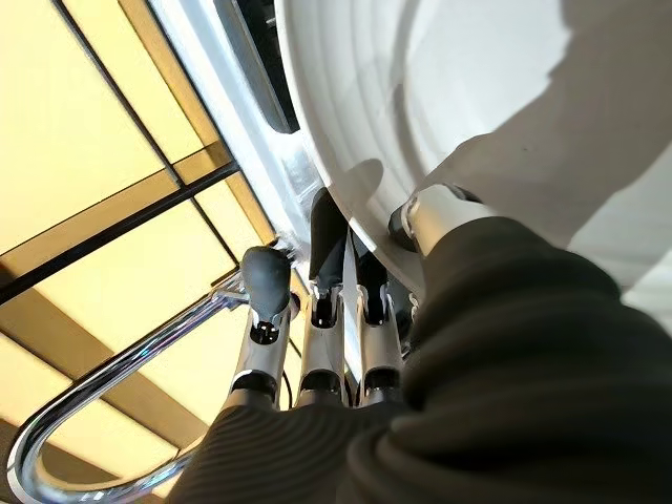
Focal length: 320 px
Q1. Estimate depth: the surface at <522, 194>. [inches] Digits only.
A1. 5.2

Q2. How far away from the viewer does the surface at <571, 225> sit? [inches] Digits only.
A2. 5.0

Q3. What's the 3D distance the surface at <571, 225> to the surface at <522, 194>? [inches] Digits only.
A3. 0.8

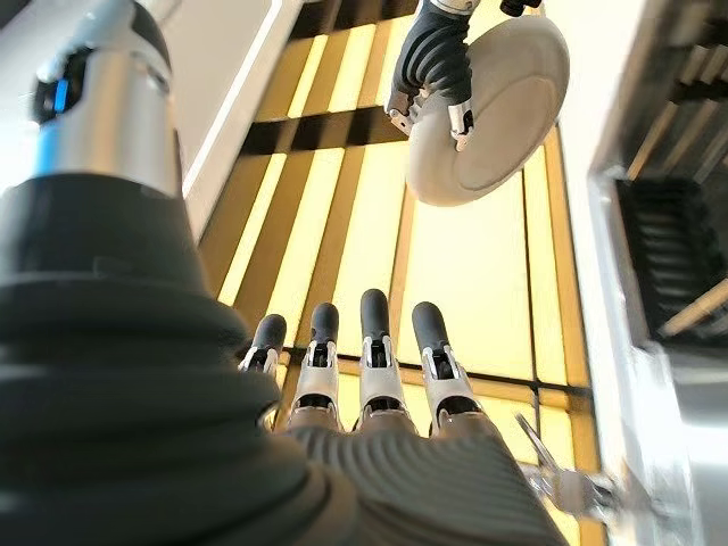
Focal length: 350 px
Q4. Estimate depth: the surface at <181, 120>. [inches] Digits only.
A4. 30.5

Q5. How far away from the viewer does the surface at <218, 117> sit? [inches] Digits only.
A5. 34.6

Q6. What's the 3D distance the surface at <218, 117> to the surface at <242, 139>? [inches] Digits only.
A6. 3.6

